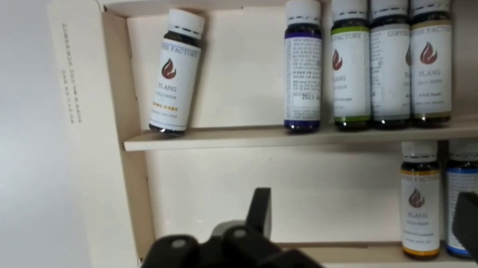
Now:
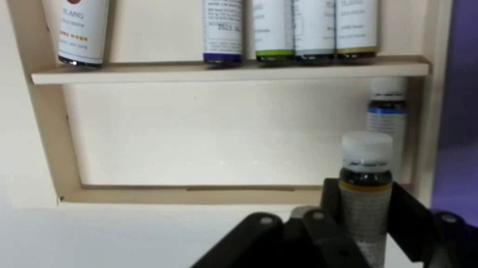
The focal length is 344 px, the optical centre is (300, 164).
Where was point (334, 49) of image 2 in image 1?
[411, 114]
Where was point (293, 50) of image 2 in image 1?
[371, 115]
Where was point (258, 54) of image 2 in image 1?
[337, 120]
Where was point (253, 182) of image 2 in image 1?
[324, 239]
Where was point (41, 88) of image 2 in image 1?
[131, 154]
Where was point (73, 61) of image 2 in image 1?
[162, 129]
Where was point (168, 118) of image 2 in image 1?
[244, 179]
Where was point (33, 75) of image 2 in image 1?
[125, 143]
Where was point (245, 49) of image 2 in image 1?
[322, 115]
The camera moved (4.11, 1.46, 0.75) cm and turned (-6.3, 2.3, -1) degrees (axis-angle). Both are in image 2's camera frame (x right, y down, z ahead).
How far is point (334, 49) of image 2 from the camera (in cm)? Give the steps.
Match in image 1: (411, 114)
Lens distortion: small
Corrected for the turn = (411, 114) rotated by (6.3, -2.3, 1) degrees = (399, 77)
Parallax in x = 399 - 334 = 65 px
Pixels from centre = 399 - 300 = 99 px
Depth = (focal length * move right - pixels from centre * move ahead) / parallax = (344 * 4.11 - 99 * 0.75) / 65 = (1413.84 - 74.25) / 65 = 1339.59 / 65 = 20.6 cm
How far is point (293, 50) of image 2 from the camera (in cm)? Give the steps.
Match in image 1: (371, 115)
Lens distortion: small
Corrected for the turn = (371, 115) rotated by (6.3, -2.3, 1) degrees = (359, 77)
Parallax in x = 359 - 293 = 66 px
Pixels from centre = 359 - 300 = 59 px
Depth = (focal length * move right - pixels from centre * move ahead) / parallax = (344 * 4.11 - 59 * 0.75) / 66 = (1413.84 - 44.25) / 66 = 1369.59 / 66 = 20.8 cm
